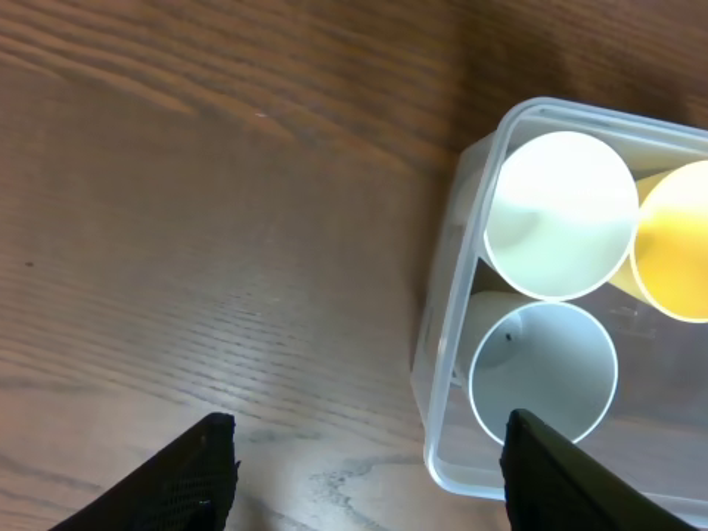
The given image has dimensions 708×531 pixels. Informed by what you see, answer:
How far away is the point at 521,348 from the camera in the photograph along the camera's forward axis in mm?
311

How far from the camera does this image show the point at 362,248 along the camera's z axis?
0.306 m

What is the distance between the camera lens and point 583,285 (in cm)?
23.1

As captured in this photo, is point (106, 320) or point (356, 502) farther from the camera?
point (356, 502)

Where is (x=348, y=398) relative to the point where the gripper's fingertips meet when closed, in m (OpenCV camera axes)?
(-0.003, 0.055, 0.225)

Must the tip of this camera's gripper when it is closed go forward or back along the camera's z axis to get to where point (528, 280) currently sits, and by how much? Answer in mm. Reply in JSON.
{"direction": "forward", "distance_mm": 140}

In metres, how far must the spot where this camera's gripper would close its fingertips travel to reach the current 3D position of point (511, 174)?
0.166

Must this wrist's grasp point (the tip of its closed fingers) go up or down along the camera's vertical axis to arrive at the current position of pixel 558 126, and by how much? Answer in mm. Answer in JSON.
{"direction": "up", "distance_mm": 97}

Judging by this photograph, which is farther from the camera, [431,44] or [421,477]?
[421,477]

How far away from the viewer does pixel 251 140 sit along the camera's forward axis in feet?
0.957

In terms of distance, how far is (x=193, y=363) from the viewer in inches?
12.14

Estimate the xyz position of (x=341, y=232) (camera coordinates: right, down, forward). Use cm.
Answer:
(-0.8, -2.1, 30.4)

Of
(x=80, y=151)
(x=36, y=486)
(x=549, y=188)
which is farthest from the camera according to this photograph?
(x=36, y=486)

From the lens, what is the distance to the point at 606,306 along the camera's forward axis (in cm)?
32.5

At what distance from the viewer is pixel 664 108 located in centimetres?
30.7

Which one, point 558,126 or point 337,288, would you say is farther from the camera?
point 337,288

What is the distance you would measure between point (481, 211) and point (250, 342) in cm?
17.3

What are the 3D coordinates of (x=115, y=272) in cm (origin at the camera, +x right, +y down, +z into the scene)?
(-14.7, 0.4, 29.6)

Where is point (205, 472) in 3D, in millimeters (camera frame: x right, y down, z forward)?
(-26, 36, 83)

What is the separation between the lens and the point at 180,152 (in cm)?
28.9

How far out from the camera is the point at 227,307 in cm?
30.5

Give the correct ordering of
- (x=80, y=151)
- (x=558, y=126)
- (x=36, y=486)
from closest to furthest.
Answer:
1. (x=558, y=126)
2. (x=80, y=151)
3. (x=36, y=486)

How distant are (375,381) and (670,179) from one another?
20.4cm

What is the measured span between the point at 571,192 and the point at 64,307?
307mm

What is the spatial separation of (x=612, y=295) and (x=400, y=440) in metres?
0.176

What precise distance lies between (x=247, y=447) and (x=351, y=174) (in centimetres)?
19.2

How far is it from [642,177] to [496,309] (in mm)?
107
